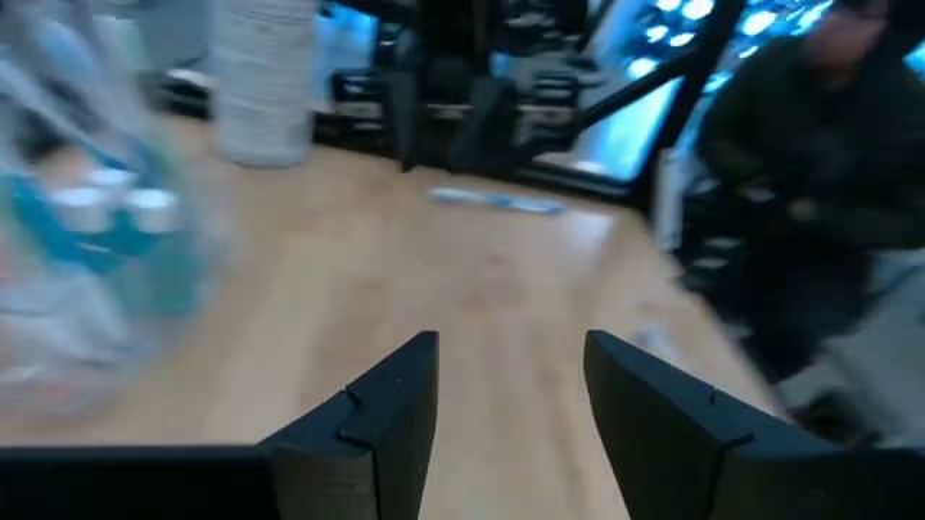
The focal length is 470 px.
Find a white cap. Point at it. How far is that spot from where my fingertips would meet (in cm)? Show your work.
Where the fingertips would meet: pixel (509, 346), depth ~ 11.0 cm
White cap: pixel (152, 204), depth ~ 29.0 cm
Ahead = object depth - fingertip depth = 29.0 - 11.0 = 18.0 cm
Right of the fingertips ~ -20.6 cm
Down from the fingertips ~ -5.7 cm
Total distance = sqrt(ahead**2 + right**2 + down**2) = sqrt(18.0**2 + (-20.6)**2 + (-5.7)**2) = 27.9 cm
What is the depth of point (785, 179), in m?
0.75
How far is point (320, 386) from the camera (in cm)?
32.6
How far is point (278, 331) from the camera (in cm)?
35.7
